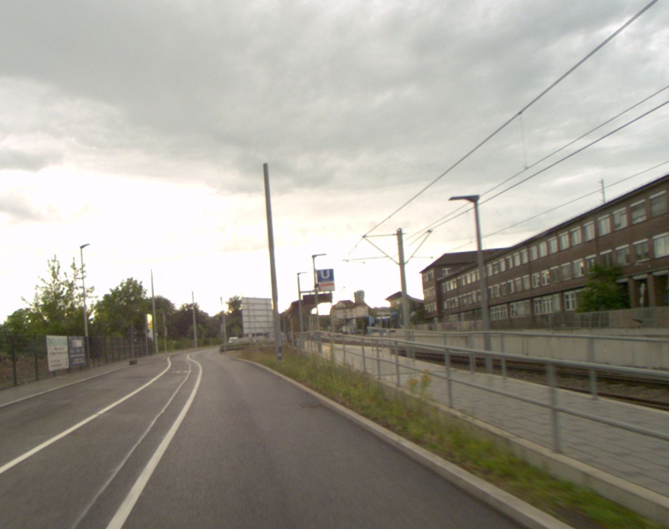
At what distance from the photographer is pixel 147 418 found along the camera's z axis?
942 centimetres

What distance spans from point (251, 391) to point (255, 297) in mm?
26078

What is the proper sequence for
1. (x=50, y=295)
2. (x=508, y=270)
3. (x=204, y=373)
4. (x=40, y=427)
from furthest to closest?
(x=508, y=270) > (x=50, y=295) > (x=204, y=373) > (x=40, y=427)

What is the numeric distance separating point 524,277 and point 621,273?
72.1 ft

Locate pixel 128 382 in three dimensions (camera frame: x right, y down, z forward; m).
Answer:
(-8.43, 4.69, 18.16)

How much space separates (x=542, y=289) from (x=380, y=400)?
71532mm

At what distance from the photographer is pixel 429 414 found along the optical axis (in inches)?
306

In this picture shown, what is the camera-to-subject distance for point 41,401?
1266 centimetres

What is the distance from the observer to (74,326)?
52.6 meters

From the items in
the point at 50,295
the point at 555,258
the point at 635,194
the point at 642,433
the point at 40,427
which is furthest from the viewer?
the point at 555,258

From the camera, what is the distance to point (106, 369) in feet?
86.1

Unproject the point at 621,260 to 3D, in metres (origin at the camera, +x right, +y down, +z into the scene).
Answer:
(28.52, 0.24, 59.95)

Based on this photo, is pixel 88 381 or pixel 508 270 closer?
pixel 88 381

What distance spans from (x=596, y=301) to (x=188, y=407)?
5827 cm

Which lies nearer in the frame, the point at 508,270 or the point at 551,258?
the point at 551,258

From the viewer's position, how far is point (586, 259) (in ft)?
217

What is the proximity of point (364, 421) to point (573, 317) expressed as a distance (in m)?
66.4

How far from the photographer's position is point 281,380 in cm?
1761

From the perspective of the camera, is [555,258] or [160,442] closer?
[160,442]

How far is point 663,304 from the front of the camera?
53962 mm

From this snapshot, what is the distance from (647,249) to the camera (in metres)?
56.4

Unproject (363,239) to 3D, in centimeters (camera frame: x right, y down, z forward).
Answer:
(126, -129, 2958)

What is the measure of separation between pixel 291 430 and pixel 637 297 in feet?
187
